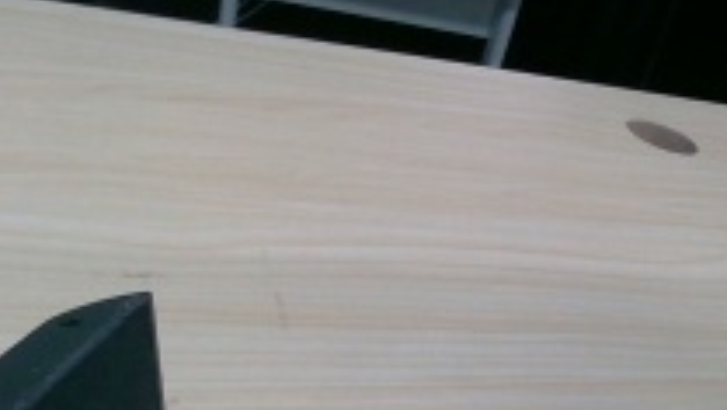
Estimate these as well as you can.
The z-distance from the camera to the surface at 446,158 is 389mm.
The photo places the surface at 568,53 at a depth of 2325mm.
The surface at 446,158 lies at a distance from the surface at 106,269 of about 189mm.
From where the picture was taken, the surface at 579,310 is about 291mm away.
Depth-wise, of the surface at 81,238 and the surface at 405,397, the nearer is the surface at 405,397.
